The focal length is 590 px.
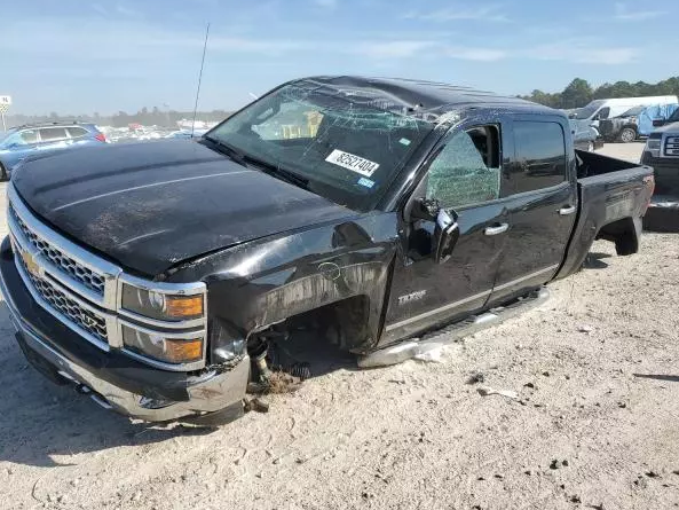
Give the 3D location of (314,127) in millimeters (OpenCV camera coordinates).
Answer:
(-167, -840, 3936)

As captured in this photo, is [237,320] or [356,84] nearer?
[237,320]

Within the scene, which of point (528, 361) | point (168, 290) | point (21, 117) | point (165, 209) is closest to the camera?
point (168, 290)

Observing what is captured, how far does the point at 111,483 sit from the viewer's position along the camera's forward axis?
8.75ft

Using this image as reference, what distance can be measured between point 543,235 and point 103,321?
3169mm

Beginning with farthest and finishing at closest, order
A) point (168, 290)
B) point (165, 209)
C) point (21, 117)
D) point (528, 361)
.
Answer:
point (21, 117), point (528, 361), point (165, 209), point (168, 290)

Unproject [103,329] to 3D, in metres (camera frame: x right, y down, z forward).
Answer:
(-1.05, 0.33, 2.62)

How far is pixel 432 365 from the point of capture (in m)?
4.00

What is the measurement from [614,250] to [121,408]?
6.35 m

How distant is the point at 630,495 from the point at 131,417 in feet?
7.71

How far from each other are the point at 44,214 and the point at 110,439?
3.83 feet

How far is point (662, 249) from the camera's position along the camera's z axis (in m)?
7.23

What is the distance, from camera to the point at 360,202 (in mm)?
3231

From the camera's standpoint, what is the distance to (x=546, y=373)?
13.1ft

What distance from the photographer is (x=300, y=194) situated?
3.25 m

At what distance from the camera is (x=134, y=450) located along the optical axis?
2898 mm

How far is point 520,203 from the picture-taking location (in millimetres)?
4080

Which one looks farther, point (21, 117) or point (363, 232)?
point (21, 117)

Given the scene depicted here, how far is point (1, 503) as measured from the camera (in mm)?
2506

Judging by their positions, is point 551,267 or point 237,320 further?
point 551,267

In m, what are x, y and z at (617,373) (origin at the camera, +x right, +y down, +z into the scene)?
(1.88, 0.80, 4.03)

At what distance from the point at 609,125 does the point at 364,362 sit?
2607cm

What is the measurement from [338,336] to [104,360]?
1.31 metres
